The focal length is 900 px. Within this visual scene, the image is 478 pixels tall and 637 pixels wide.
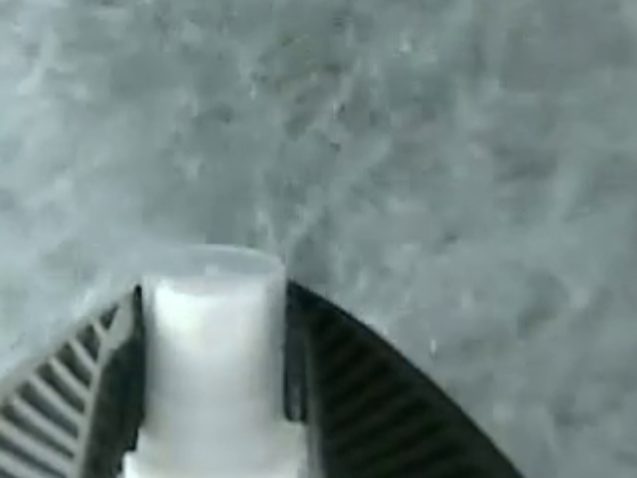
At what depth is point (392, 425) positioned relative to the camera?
0.346ft

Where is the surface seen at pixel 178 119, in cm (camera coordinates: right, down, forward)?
(-2.1, -1.8, 13.3)

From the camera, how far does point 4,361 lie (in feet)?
0.470

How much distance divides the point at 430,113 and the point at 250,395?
4.8 cm

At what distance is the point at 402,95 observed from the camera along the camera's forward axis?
0.132 meters

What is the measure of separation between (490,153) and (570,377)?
38 millimetres

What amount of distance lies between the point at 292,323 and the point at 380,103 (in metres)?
0.035

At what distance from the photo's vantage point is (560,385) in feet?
0.474

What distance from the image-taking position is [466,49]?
0.130 m

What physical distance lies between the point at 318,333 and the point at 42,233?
0.046 meters

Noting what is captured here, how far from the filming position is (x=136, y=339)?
0.124 m

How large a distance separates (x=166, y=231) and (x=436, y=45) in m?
0.049

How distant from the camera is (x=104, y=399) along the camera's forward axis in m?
0.108

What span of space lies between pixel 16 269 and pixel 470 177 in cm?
7.1

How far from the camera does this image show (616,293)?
0.461 feet

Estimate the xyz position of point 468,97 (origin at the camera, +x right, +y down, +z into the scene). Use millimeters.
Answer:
(22, -21, 132)

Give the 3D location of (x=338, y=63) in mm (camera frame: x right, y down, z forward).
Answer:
(3, -26, 131)

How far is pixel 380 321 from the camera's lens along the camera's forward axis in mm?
142
